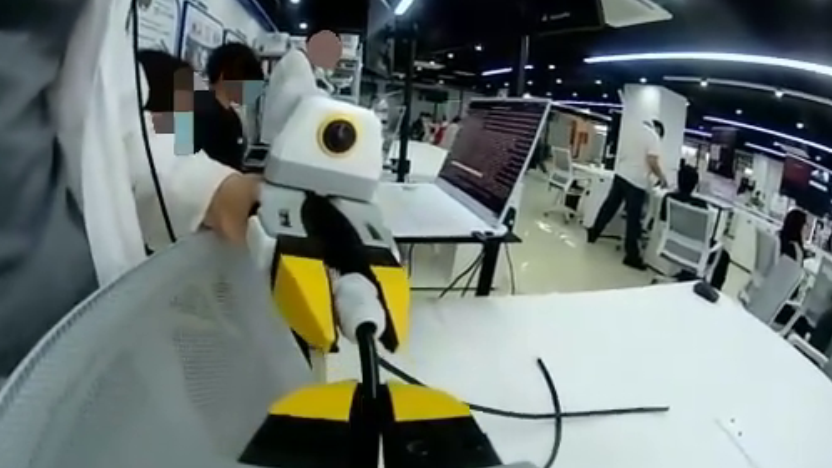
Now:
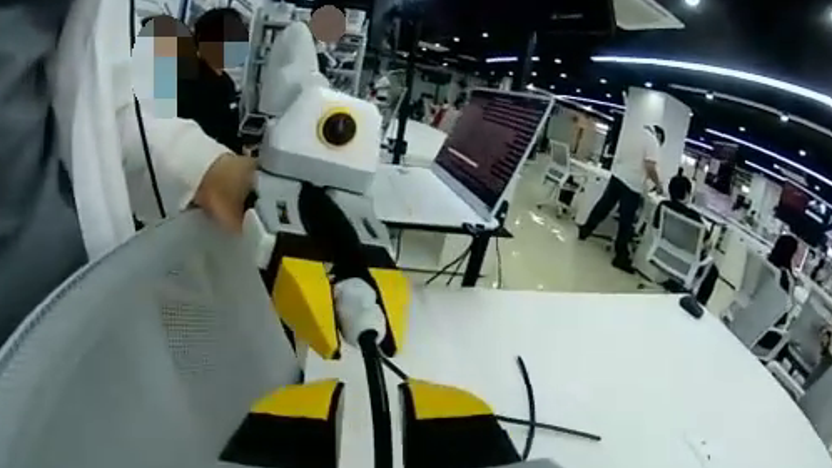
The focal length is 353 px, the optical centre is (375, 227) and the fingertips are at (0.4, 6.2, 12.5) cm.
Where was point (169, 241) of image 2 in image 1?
[180, 262]
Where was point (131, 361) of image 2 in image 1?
[144, 378]
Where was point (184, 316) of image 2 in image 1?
[198, 334]
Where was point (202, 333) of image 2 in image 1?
[216, 350]
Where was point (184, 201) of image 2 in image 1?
[194, 224]
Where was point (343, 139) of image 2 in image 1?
[344, 146]
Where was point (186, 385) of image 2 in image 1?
[199, 400]
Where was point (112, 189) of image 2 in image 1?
[122, 215]
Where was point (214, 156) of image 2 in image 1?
[221, 178]
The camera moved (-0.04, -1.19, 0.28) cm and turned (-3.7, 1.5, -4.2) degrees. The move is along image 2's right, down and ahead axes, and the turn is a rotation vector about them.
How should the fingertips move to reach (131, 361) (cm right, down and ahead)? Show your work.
Same point in image 1: (144, 378)
Lens distortion: too large to triangulate
Depth by eye ~ 17.5 cm
Right of the camera ~ -15.8 cm
Down from the camera ~ 8.7 cm
Offset = (right, down, depth) - fingertips = (-15.8, 8.7, 17.5) - (0.4, 6.2, 12.5) = (-16.2, 2.5, 5.0) cm
If I closed now, would that point be between the fingertips? no
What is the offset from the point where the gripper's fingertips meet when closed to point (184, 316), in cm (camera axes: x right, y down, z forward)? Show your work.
Same point in image 1: (198, 334)
Lens distortion: noticeable, but triangulation still works here
Corrected for the turn = (198, 334) rotated by (3.7, -1.5, 4.2) degrees = (183, 297)
Parallax in y = 297 - 316 = -19 px
Pixels from centre = 297 - 227 = 70 px
Depth = (focal length * move down - pixels from centre * move ahead) / parallax = (353 * (-1.19) - 70 * 0.28) / (-19) = (-420.07 - 19.6) / (-19) = -439.67 / (-19) = 23.1 cm
Right of the camera ~ -14.3 cm
Down from the camera ~ 6.7 cm
Offset = (right, down, depth) - fingertips = (-14.3, 6.7, 23.1) - (0.4, 6.2, 12.5) = (-14.7, 0.5, 10.6) cm
If I closed now, would that point be between the fingertips? no
